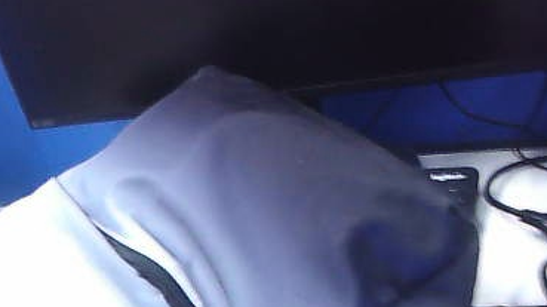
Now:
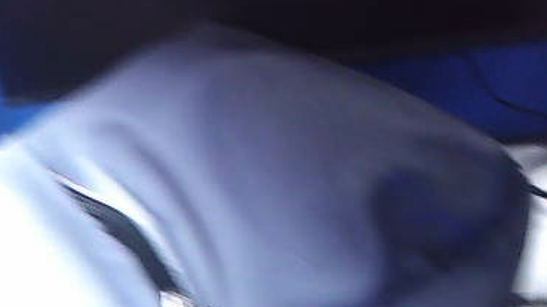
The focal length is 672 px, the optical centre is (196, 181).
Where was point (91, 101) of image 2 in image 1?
[117, 157]
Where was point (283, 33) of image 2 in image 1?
[278, 67]
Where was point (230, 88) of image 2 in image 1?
[234, 146]
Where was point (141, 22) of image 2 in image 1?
[151, 58]
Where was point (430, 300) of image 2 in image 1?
out of view
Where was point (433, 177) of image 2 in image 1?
[398, 225]
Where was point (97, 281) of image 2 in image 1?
out of view
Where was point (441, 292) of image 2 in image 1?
out of view
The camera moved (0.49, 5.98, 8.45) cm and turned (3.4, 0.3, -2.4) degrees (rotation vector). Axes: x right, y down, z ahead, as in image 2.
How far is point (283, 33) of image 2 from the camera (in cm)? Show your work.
In image 1: (278, 67)
Lens distortion: small
With the camera's turn undone = (278, 67) rotated by (-3.4, -0.3, 2.4) degrees = (278, 111)
Disparity in y = 111 − 33 = 78 px
Pixels from centre = 111 − 181 = -70 px
Depth = (focal length × move down − pixels from centre × move ahead) ÷ disparity = (672 × 5.98 − (-70) × 8.45) ÷ 78 = (4018.56 − (-591.5)) ÷ 78 = 4610.06 ÷ 78 = 59.1 cm
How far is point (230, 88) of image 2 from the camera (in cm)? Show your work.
In image 1: (234, 146)
Lens distortion: small
With the camera's turn undone = (234, 146) rotated by (-3.4, -0.3, 2.4) degrees = (231, 187)
Disparity in y = 187 − 88 = 99 px
Pixels from centre = 187 − 181 = 6 px
Depth = (focal length × move down − pixels from centre × move ahead) ÷ disparity = (672 × 5.98 − 6 × 8.45) ÷ 99 = (4018.56 − 50.7) ÷ 99 = 3967.86 ÷ 99 = 40.1 cm
